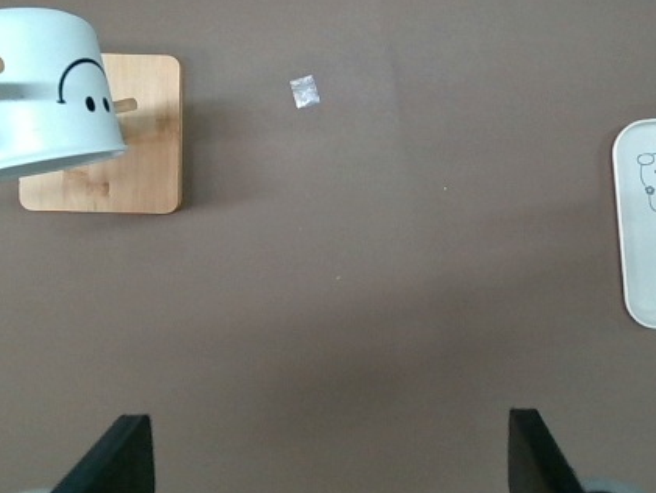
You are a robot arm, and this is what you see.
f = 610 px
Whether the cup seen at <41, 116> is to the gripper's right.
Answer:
nope
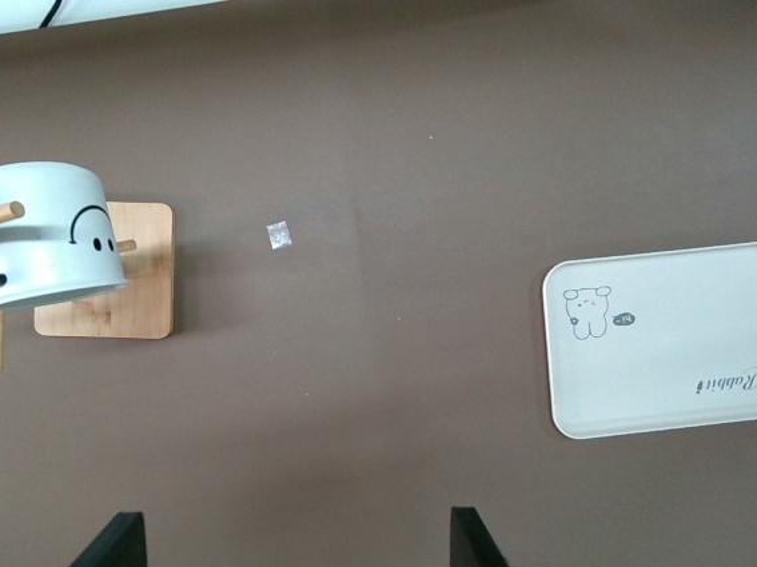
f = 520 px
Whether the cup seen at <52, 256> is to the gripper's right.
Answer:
nope
